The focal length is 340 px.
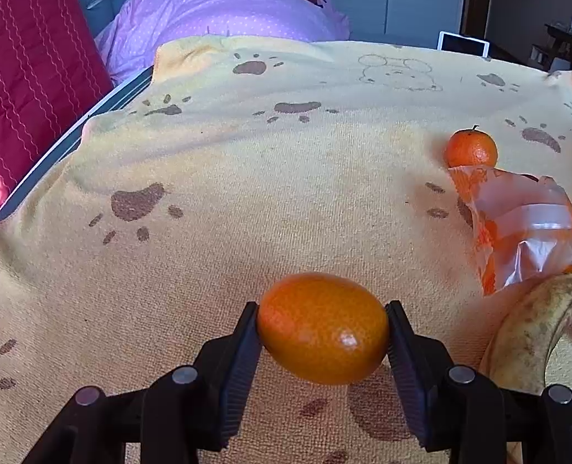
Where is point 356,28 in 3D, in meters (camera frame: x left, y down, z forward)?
(-0.712, -2.210, 3.167)

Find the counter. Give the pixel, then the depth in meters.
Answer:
(270, 189), 0.222 meters

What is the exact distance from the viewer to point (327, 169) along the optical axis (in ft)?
0.761

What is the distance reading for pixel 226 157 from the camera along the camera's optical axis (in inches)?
9.59

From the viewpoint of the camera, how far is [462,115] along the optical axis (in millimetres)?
284

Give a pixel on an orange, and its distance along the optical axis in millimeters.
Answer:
(323, 328), 98 millimeters

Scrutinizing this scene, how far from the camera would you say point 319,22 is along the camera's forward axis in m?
1.050

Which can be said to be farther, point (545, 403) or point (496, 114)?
point (496, 114)

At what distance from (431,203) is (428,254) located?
1.76 inches

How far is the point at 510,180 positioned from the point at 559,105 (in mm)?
315

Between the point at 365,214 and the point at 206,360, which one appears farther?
the point at 365,214

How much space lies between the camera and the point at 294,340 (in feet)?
0.326

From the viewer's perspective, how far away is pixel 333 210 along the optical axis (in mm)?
207

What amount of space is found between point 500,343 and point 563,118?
1.145 ft

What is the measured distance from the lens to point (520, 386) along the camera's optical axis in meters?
0.098

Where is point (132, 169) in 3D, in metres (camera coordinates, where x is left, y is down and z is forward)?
(0.123, -0.048, 0.248)

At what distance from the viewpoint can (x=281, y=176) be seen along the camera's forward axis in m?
0.229

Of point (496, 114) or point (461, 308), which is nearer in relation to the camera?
point (461, 308)

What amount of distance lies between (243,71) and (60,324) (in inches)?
13.54
